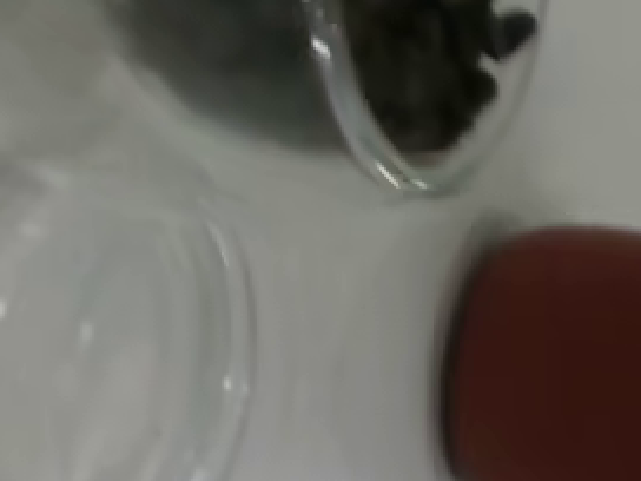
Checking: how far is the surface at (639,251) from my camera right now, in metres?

0.398 metres

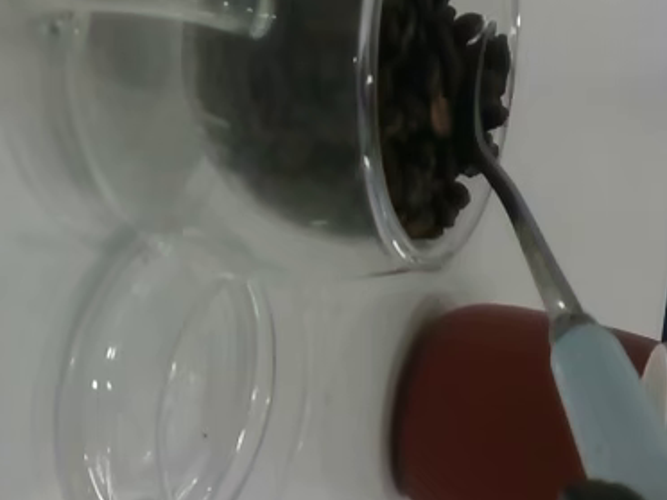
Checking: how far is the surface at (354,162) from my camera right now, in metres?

0.211 metres

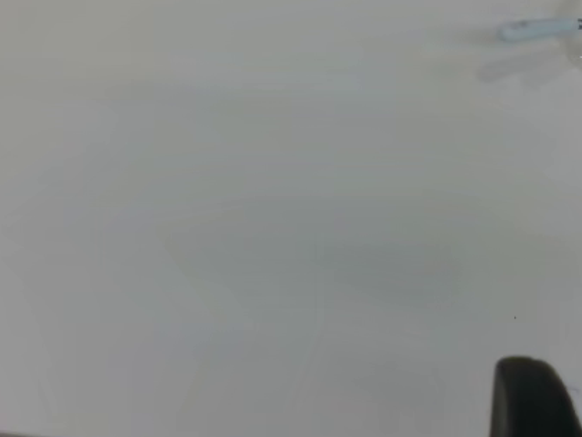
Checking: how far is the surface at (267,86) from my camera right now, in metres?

0.554 metres

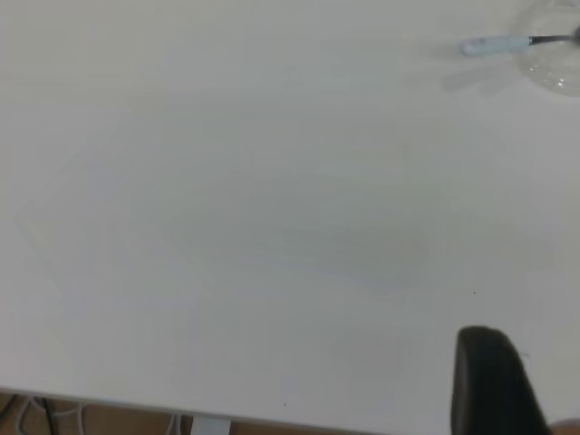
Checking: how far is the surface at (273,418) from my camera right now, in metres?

0.456 metres

